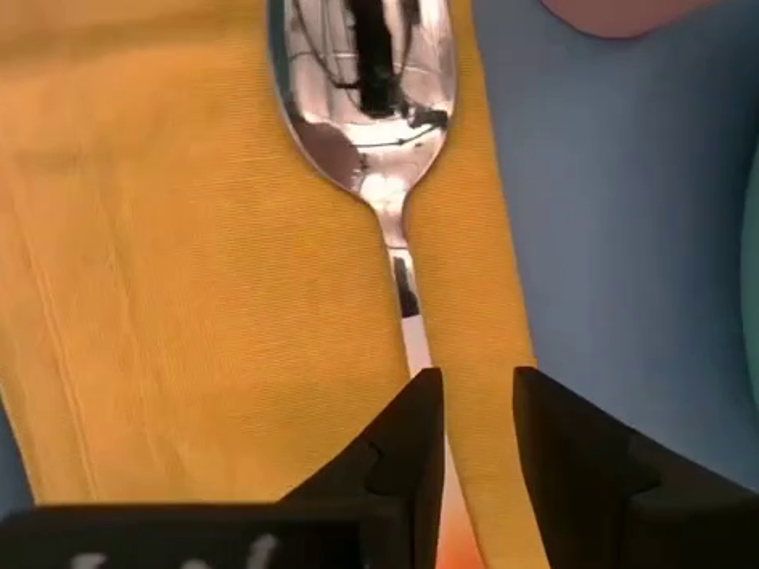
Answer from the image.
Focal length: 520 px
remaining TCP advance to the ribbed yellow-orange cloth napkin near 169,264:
0.023 m
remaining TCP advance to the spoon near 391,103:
0.037 m
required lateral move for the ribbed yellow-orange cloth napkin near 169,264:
Left
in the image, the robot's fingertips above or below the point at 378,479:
Above
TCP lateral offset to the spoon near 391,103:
Left 0.018 m
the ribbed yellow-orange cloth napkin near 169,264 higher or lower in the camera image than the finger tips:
Higher
